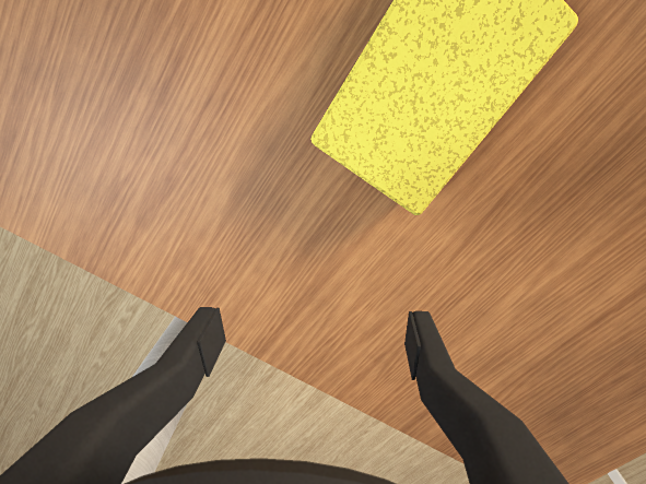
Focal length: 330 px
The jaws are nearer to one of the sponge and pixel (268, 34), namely the sponge.
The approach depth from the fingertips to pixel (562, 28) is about 3.6 in.
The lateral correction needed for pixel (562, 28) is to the right.
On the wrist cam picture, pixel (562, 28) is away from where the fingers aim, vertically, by 3.6 in up.
